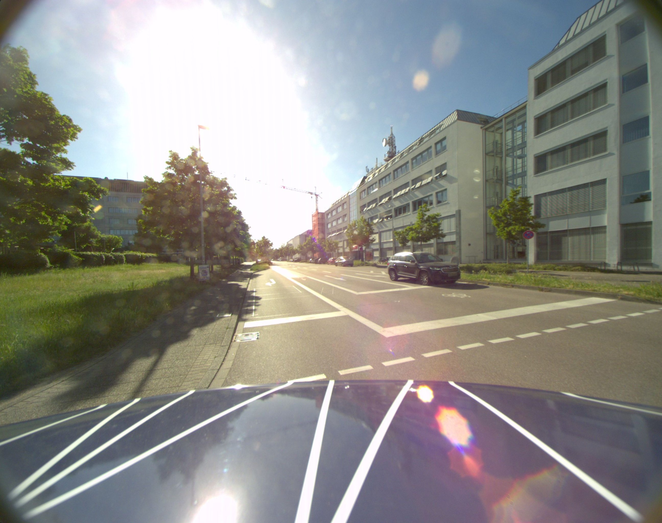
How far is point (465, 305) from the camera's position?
7.50m

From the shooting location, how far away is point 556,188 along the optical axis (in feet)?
65.8

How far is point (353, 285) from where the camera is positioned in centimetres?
1363

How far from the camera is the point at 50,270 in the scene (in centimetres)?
2298

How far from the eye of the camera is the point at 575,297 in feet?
25.1

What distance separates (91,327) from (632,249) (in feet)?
94.1

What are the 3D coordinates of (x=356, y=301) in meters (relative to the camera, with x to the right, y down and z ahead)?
(0.93, 1.44, 8.84)

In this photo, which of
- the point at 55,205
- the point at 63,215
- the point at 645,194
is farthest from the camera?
the point at 645,194

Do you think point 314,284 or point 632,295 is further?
point 314,284

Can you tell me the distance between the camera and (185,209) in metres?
15.4

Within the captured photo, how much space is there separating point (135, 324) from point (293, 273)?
18.9m

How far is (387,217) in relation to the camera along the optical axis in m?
46.5

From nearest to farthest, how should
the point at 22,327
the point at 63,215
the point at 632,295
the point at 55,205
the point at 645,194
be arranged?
the point at 22,327, the point at 632,295, the point at 55,205, the point at 63,215, the point at 645,194

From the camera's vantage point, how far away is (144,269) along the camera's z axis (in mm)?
30963

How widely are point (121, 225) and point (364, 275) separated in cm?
9509

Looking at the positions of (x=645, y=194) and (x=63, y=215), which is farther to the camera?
(x=645, y=194)

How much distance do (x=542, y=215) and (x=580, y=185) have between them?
3.29 metres

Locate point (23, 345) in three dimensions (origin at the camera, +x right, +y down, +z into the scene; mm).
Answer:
(-5660, 1495, 4259)

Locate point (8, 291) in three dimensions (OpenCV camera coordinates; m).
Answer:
(-16.82, 1.43, 12.06)

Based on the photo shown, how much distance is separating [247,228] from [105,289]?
20745 millimetres

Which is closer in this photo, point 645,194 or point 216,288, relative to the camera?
point 216,288

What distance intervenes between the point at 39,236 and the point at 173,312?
3219 centimetres

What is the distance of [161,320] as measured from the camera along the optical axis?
6479 mm
